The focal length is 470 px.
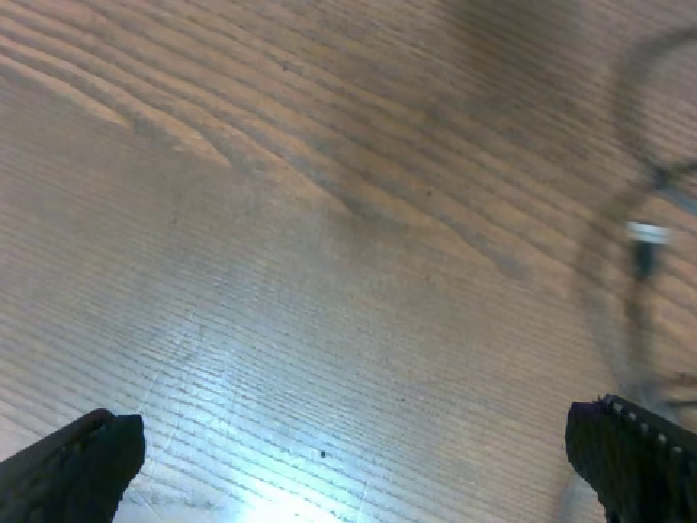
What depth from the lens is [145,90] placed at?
0.264 meters

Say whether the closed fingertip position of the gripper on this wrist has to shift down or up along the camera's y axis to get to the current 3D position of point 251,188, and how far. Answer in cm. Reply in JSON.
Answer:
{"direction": "up", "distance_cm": 7.5}

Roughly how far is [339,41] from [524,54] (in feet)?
0.351

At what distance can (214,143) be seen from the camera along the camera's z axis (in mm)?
265

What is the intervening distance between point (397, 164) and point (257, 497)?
205mm

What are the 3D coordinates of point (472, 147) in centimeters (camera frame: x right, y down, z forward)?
(7.1, -6.5, 26.8)

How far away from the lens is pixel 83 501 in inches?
3.17

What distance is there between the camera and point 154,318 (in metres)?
0.265

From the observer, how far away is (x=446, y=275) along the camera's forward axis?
0.881 ft

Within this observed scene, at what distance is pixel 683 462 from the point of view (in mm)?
67

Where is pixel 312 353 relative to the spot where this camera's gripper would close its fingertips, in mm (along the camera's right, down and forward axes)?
(-20, 18, 172)

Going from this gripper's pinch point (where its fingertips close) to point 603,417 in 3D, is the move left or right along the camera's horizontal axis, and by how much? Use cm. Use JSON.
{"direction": "right", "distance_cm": 4.7}

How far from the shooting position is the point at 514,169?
26.9 centimetres

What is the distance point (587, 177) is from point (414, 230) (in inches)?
4.14

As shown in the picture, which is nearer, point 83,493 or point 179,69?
point 83,493

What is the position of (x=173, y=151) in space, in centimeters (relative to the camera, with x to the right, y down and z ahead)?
(-9.8, -6.1, 26.4)

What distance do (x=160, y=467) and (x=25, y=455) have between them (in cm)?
22.3

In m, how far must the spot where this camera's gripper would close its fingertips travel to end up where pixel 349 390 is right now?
0.177

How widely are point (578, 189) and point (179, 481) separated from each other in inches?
11.13

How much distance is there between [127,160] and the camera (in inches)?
10.39

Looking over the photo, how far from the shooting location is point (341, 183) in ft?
0.875

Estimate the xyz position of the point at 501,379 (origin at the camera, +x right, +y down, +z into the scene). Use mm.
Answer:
(88, 68, 270)

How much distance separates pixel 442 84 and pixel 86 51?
0.201 metres

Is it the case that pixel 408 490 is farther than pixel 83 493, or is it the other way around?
pixel 408 490
